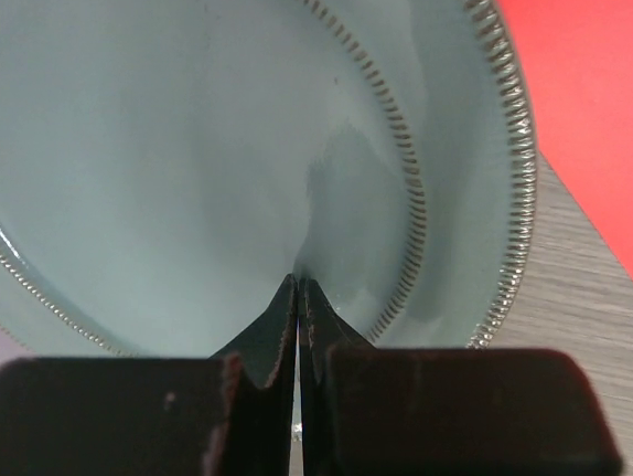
[request] Estimate how far from the lens the spot at [586, 347] is.
[reply] The range from the camera to the spot at [586, 347] is 15.0 cm.
[request] Please report the distance between the lens and the spot at [223, 55].
[reply] Measured from the camera, the spot at [223, 55] is 11.3 cm away.
[request] quick check: the spot at [315, 183] or the spot at [518, 166] closer to cam?
[reply] Checking the spot at [315, 183] against the spot at [518, 166], the one with less depth is the spot at [518, 166].
[request] Which one's further back, the spot at [8, 446] or the spot at [435, 336]?
[reply] When the spot at [8, 446] and the spot at [435, 336] are compared by camera distance, the farther is the spot at [435, 336].
